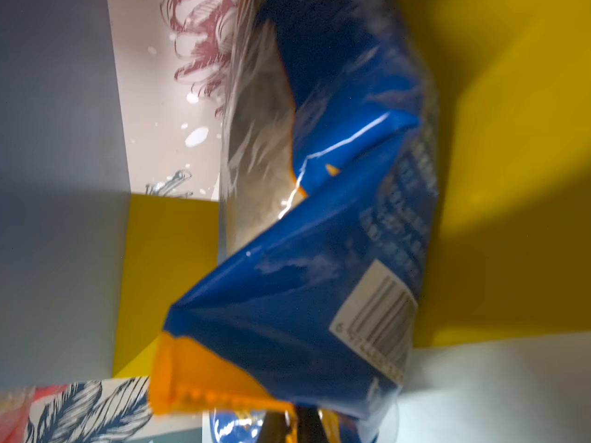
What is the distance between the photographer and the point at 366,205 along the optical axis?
3.17 inches

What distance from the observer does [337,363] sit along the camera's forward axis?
0.254 feet

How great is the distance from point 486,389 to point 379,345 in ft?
0.122

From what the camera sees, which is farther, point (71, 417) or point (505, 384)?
point (71, 417)

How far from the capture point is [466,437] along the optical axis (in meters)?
0.096

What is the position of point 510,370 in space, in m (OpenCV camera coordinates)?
(0.059, 0.038, 0.086)

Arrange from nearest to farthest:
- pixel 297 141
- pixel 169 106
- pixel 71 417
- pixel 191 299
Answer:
pixel 191 299
pixel 297 141
pixel 169 106
pixel 71 417

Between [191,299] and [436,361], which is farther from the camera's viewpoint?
[436,361]

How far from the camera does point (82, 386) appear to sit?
2.003 ft

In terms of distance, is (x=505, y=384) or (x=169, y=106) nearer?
(x=505, y=384)

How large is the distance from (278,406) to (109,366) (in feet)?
0.974

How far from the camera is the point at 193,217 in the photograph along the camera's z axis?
0.397 metres

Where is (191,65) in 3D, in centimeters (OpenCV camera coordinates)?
(-14.5, -20.2, 44.0)

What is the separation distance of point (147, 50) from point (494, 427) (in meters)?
0.491

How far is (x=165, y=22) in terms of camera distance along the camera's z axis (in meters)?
0.385

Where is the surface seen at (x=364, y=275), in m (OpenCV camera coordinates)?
(0.018, 0.013, 0.082)

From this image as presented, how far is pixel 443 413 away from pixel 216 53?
0.446 m

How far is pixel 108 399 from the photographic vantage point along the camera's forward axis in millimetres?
620

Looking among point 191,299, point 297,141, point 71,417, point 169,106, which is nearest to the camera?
point 191,299

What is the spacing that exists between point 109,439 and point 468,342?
75.0 centimetres

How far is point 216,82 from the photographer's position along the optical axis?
46.5 cm

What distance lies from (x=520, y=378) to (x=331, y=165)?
7.4 cm

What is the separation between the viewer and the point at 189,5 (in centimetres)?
36.8
